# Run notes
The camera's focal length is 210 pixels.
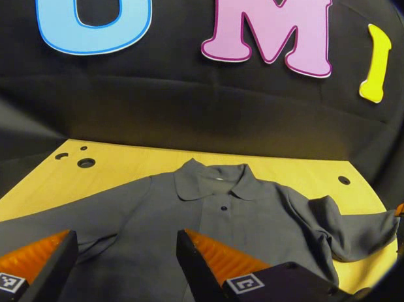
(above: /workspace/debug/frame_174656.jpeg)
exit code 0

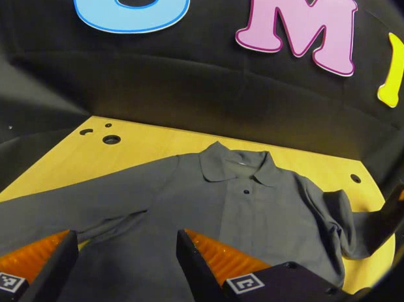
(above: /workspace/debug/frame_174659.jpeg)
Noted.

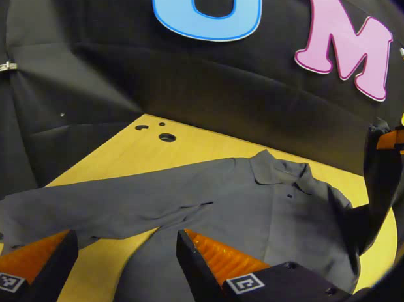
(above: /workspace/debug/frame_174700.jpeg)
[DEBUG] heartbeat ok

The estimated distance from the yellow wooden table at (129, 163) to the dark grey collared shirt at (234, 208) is 27 cm.
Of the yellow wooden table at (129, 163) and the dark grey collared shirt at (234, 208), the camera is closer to the dark grey collared shirt.
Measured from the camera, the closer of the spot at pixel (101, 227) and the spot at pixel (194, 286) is the spot at pixel (194, 286).
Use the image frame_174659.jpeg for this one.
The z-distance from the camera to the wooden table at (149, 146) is 57 cm.
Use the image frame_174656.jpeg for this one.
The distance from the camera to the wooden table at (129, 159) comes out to 57 cm.
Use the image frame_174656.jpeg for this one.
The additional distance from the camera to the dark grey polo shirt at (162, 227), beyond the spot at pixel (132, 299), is 14 cm.
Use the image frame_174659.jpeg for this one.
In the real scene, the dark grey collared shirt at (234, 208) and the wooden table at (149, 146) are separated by 30 cm, point to point.
